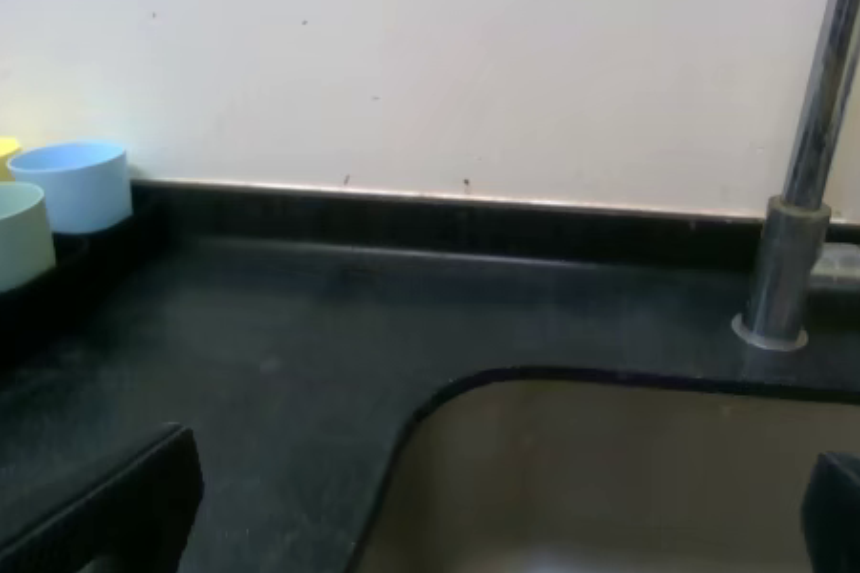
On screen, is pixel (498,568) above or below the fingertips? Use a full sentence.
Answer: Pixel (498,568) appears below the fingertips in the frame.
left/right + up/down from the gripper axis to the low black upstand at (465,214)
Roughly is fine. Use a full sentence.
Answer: To line the gripper up with the low black upstand at (465,214) in its own frame, it should move 0.04 meters to the left and 0.14 meters down.
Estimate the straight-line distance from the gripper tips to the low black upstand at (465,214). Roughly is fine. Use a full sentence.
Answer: Measured from the fingertips, the low black upstand at (465,214) is 0.42 meters away.
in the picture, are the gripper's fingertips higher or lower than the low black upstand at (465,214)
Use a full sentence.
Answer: The gripper's fingertips are lower in the picture.
